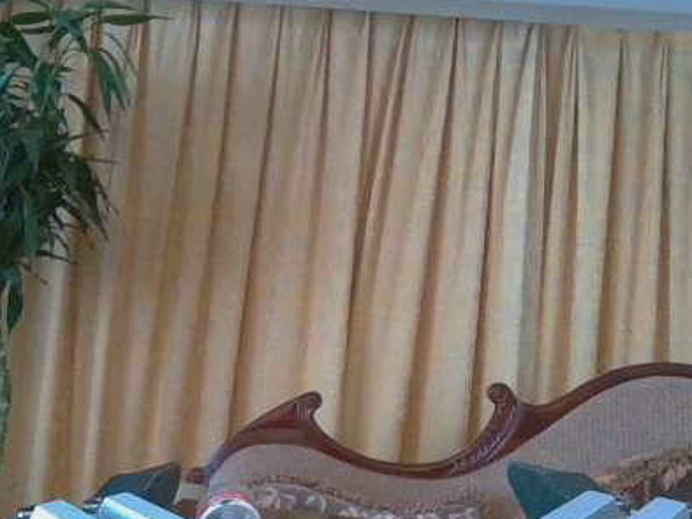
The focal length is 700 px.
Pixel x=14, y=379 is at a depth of 2.51 meters.
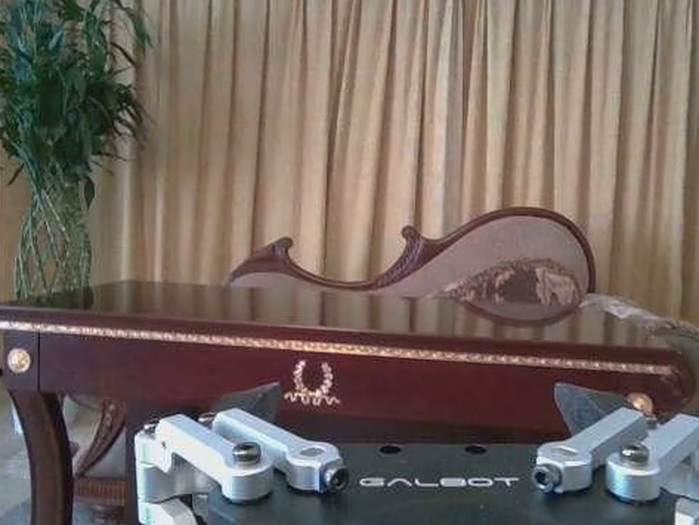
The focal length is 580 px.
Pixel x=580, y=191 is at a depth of 2.95 meters.
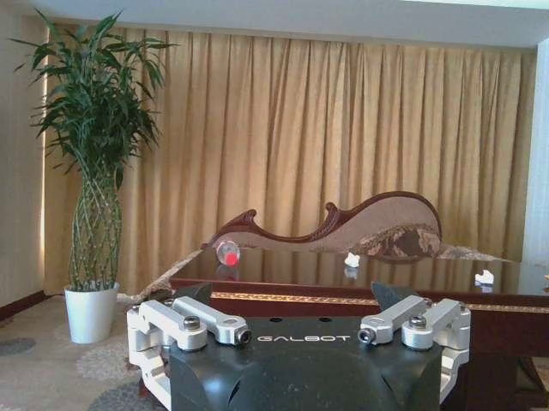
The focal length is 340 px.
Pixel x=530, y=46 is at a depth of 2.64 meters.
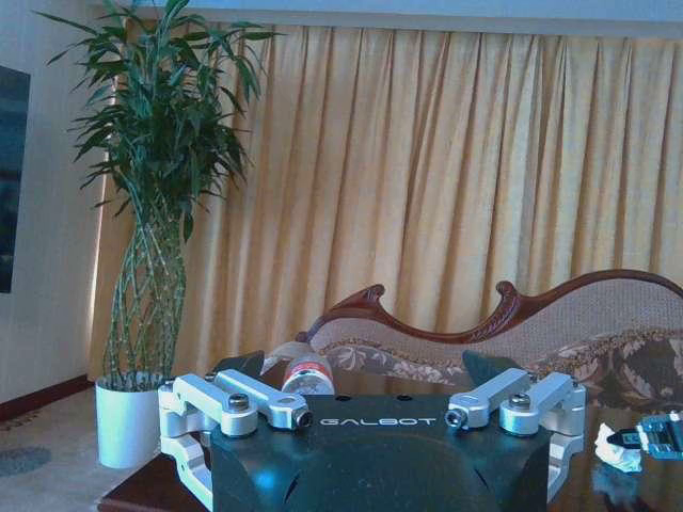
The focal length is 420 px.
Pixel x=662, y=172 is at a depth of 2.25 meters.
